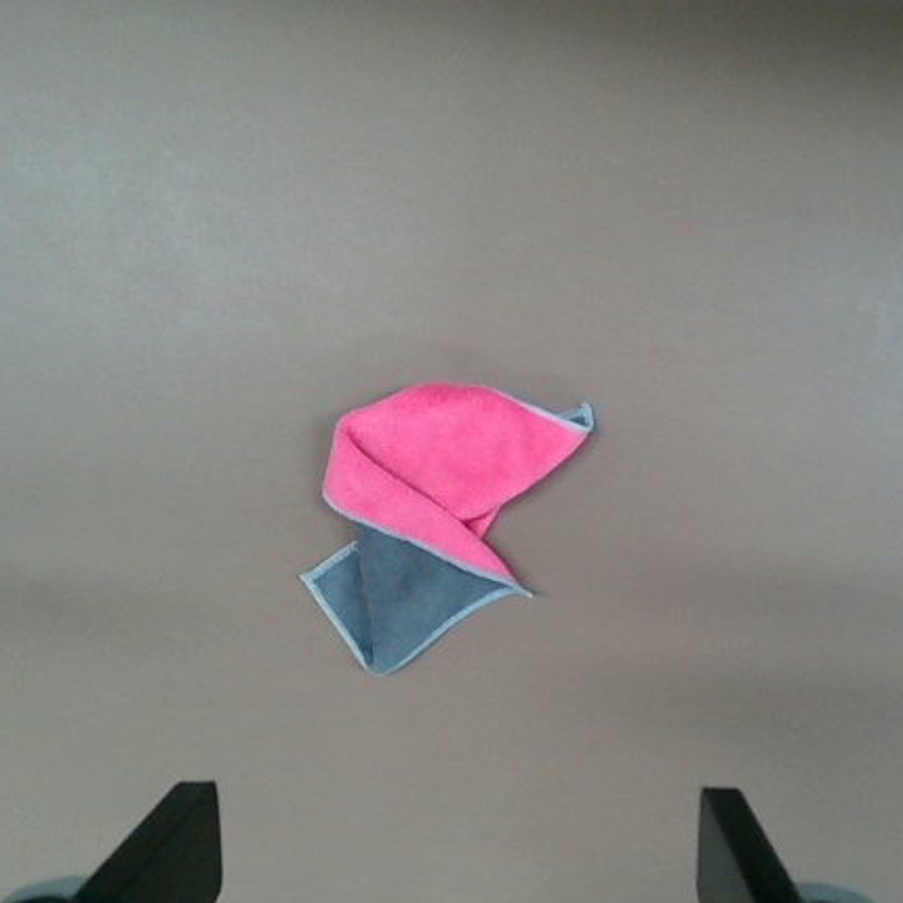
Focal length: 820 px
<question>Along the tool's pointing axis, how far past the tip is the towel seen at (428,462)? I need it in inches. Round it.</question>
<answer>16 inches</answer>
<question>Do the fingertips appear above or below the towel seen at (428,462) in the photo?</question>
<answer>below</answer>
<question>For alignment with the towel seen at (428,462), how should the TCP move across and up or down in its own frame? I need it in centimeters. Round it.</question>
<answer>left 5 centimeters and up 5 centimeters</answer>
